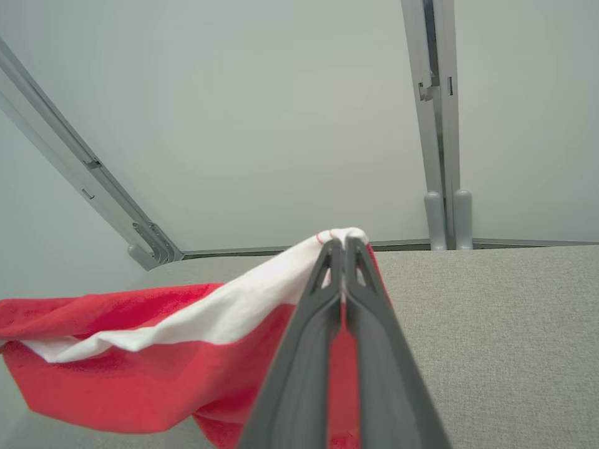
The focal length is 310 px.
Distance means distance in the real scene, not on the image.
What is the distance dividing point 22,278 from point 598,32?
1.297 meters

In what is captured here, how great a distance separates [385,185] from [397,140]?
0.422 feet

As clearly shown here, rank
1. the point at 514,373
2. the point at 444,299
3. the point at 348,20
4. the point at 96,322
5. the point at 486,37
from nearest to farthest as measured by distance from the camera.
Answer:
1. the point at 96,322
2. the point at 514,373
3. the point at 444,299
4. the point at 486,37
5. the point at 348,20

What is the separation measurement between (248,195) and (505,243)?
0.727 m

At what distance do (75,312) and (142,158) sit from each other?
34.02 inches

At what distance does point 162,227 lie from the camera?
119.5 cm

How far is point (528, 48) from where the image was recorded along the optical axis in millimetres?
476

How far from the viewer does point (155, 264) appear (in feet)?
3.736

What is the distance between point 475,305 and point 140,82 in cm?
86.6

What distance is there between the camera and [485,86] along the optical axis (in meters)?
0.539

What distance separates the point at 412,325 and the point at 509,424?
0.432 feet

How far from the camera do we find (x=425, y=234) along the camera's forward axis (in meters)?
0.824

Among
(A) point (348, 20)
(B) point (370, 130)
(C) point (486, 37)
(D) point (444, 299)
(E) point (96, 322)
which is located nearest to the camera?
(E) point (96, 322)

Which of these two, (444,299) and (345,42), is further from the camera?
(345,42)

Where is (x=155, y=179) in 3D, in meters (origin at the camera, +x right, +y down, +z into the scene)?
(-0.453, -0.141, 1.021)

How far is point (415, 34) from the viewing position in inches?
20.77

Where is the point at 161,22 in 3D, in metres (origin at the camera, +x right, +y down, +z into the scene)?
(-0.289, -0.426, 0.666)

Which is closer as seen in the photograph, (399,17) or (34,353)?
(34,353)

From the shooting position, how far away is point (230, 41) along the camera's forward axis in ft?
2.127

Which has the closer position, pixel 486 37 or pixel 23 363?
pixel 23 363

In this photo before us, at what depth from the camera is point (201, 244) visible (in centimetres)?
119.7

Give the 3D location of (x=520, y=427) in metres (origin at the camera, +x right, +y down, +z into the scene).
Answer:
(0.193, 0.179, 0.246)

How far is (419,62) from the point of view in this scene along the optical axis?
21.85 inches
